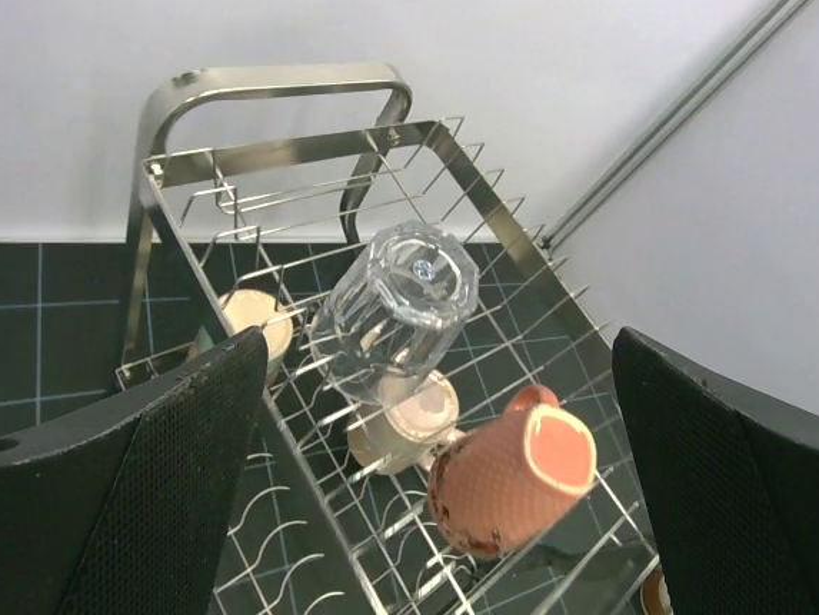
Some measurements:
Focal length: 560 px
- If the goal is clearance from the pale pink mug, is the correct sideways move for the gripper right or left?
= left
- In image coordinates, is the pale pink mug located right or left of the dish rack seen at x=330, y=535?
= right
